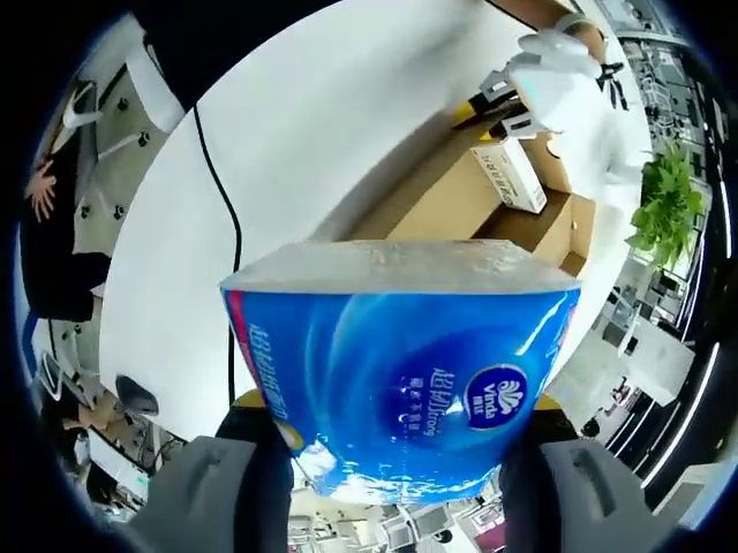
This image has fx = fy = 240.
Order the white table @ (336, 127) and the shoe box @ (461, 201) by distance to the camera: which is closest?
the white table

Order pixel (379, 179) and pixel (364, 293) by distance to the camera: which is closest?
pixel (364, 293)

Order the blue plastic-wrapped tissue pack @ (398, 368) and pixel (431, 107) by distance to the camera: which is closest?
the blue plastic-wrapped tissue pack @ (398, 368)

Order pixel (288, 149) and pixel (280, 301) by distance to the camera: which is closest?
pixel (280, 301)

